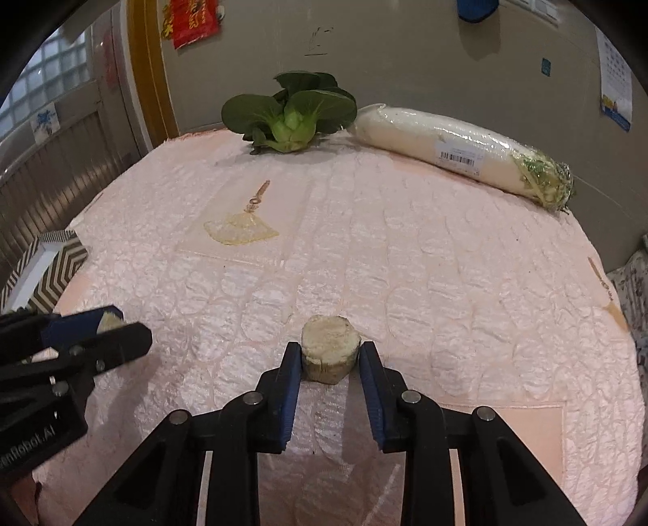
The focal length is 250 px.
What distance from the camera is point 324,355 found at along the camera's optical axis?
10.9 centimetres

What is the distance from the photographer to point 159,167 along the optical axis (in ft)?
1.100

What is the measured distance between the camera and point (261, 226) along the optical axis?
19.9cm

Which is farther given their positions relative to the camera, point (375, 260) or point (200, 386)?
point (375, 260)

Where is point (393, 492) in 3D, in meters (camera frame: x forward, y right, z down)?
(0.081, 0.031, 0.092)

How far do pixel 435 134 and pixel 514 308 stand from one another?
0.698 ft

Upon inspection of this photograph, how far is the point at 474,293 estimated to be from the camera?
147 mm

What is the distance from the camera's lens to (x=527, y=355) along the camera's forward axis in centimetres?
11.4

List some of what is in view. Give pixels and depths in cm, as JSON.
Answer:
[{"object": "wrapped radish", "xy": [457, 147], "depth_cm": 22.3}]

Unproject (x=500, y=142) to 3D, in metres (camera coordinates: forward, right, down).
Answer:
(0.198, 0.202, -0.168)

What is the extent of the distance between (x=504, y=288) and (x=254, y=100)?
1.064 feet

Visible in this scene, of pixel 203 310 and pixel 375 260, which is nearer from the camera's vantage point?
pixel 203 310

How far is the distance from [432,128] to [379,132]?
0.068 m

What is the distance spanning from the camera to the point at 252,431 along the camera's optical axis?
6.6 centimetres

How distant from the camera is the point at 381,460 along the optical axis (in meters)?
0.092

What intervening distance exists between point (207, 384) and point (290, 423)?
6.5 centimetres

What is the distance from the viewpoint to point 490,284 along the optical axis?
15.1 cm

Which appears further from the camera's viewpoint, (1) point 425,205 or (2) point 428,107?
(2) point 428,107
